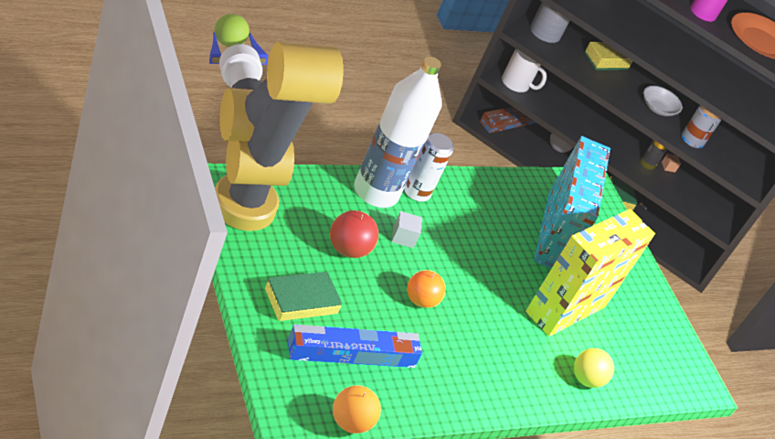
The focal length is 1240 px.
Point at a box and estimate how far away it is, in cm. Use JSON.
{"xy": [573, 199], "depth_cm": 221.6}
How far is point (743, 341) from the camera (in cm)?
320.6
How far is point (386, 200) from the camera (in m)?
2.266
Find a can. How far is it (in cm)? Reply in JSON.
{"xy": [429, 166], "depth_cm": 225.4}
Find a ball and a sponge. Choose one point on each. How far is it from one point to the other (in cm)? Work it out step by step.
Ball: pixel (593, 368), depth ≈ 208.4 cm
Sponge: pixel (302, 295), depth ≈ 202.9 cm
Offset in the image plane ≈ 49.9 cm
Depth offset = 208.4 - 202.9 = 5.5 cm
Straight-line distance = √(offset in the image plane² + depth offset²) = √(49.9² + 5.5²) = 50.2 cm
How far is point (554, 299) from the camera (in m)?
2.146
